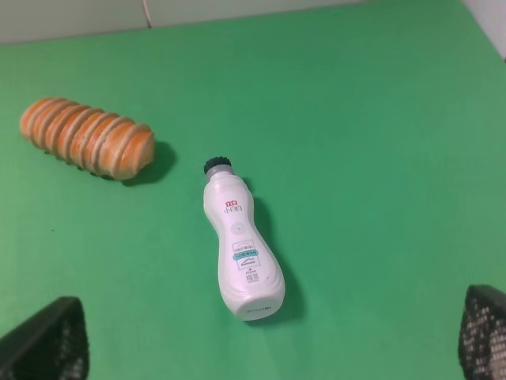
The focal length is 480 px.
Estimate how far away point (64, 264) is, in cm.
40.5
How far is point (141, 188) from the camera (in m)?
0.454
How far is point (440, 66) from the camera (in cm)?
54.4
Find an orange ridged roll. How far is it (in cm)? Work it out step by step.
Pixel: (104, 142)
Opposite edges: (22, 116), (153, 159)
Span in pixels = √((153 − 22)² + (159 − 116)²) = 138 px
Physical span ≈ 13.8 cm
Distance = focal length × physical span / span in pixels = 480 × 13.8 / 138 = 48.0 cm
